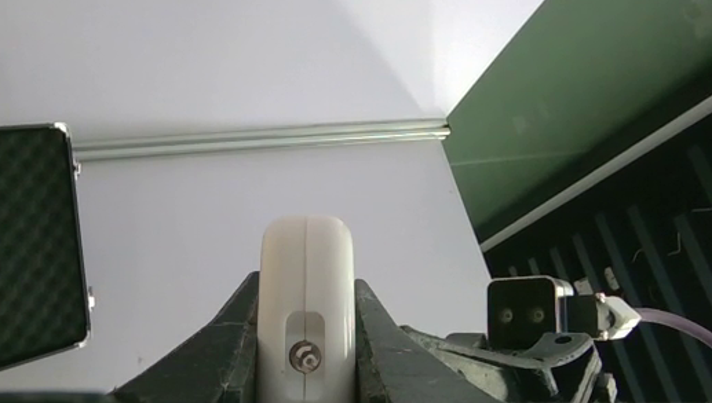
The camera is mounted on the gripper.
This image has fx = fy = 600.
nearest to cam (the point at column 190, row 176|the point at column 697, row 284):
The point at column 190, row 176
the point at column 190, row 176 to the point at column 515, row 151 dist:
1.66m
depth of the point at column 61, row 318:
0.75m
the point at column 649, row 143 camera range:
2.10m
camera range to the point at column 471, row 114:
2.10m
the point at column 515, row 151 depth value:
2.41m
